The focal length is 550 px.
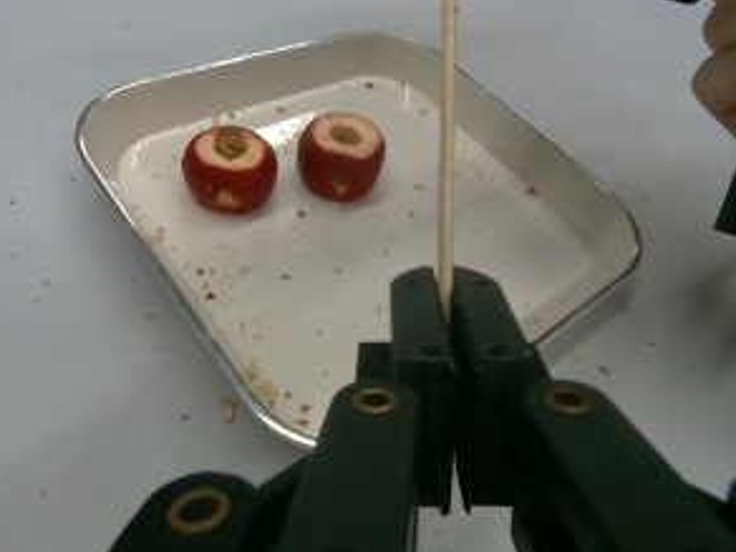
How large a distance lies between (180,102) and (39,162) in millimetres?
51

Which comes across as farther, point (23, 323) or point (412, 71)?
point (412, 71)

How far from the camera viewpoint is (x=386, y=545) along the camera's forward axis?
4.8 centimetres

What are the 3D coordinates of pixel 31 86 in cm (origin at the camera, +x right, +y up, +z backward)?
(-12.4, 7.0, -20.5)

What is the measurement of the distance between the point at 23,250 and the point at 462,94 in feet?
0.560

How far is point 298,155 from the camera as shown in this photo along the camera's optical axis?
18.6cm

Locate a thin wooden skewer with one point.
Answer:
[449,132]

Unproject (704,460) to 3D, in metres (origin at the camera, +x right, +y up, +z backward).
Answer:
(0.100, -0.055, -0.158)

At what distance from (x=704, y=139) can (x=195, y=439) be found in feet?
0.905

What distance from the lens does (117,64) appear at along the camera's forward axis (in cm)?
22.2

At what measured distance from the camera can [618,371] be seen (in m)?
0.173

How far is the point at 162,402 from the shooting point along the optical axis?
5.57 inches

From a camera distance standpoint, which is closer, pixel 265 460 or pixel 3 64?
pixel 265 460

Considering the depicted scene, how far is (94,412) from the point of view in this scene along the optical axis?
137 mm

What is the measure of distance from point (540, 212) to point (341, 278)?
0.087m

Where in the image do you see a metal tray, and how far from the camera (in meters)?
[591,233], 0.202 meters

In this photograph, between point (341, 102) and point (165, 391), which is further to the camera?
point (341, 102)

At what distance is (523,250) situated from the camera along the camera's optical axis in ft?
0.640

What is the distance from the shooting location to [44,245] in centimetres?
16.4
